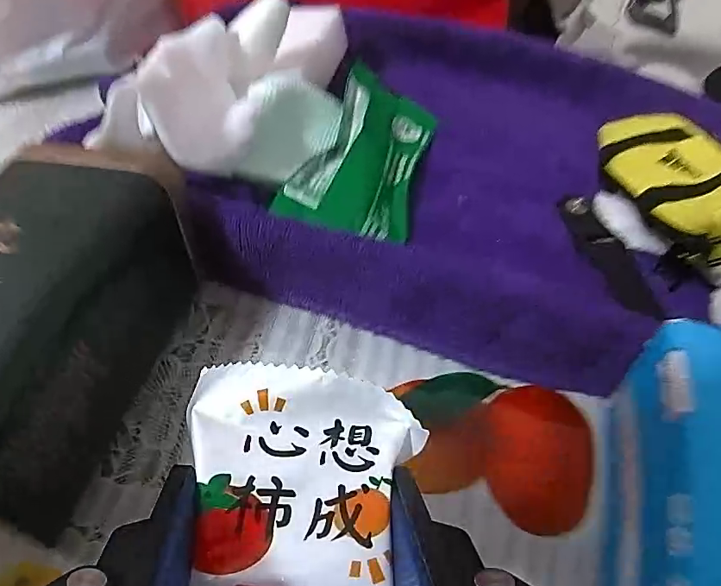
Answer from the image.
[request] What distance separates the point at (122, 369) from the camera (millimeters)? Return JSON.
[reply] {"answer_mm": 155}
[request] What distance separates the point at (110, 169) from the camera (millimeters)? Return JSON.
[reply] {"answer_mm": 154}
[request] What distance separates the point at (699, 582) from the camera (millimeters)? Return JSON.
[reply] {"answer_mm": 87}
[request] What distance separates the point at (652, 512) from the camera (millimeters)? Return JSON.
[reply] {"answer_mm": 115}
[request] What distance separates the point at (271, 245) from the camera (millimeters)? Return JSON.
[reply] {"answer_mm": 178}
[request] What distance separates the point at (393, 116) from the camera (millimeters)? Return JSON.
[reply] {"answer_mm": 260}
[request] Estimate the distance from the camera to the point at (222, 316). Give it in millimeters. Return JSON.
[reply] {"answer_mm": 194}
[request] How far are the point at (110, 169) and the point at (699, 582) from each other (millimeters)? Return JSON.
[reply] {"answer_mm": 198}
